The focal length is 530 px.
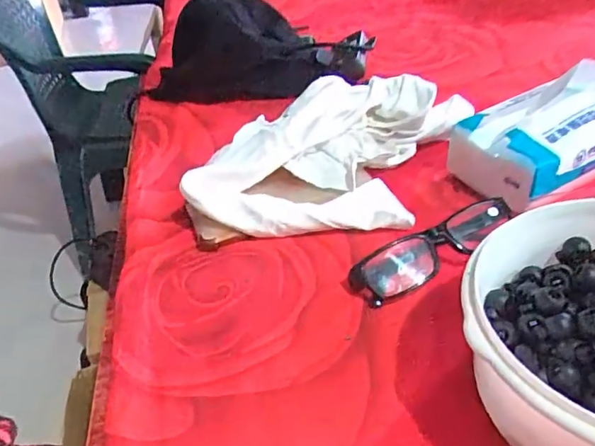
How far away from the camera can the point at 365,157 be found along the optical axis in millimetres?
480

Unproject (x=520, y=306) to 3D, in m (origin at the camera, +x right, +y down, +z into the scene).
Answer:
(0.128, 0.048, 0.302)

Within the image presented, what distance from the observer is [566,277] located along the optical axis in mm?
309

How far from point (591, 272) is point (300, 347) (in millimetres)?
180

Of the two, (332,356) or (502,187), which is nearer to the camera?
(332,356)

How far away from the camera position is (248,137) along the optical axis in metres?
0.498

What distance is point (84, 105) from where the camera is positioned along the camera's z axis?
3.475 feet

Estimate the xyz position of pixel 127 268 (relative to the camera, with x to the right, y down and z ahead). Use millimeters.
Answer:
(-132, 35, 408)

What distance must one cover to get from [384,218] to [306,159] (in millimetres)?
103

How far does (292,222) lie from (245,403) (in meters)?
0.162

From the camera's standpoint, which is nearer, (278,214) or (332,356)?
(332,356)

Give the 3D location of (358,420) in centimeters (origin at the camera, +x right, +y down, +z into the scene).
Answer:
(3.5, 11.4, 30.4)

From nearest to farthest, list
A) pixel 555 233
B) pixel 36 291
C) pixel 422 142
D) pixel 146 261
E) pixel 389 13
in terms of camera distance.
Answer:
pixel 555 233
pixel 146 261
pixel 422 142
pixel 389 13
pixel 36 291

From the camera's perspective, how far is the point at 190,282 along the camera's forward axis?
0.398 meters

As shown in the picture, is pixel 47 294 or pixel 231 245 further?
pixel 47 294

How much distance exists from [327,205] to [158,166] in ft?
0.633

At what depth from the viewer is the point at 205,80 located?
69.7cm

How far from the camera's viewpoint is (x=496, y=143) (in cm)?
43.2

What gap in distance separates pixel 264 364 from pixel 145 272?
133mm

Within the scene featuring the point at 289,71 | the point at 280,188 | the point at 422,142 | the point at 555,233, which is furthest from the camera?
the point at 289,71

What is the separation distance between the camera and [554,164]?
40.8 centimetres

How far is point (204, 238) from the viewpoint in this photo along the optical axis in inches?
17.27

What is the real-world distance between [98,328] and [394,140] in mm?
589
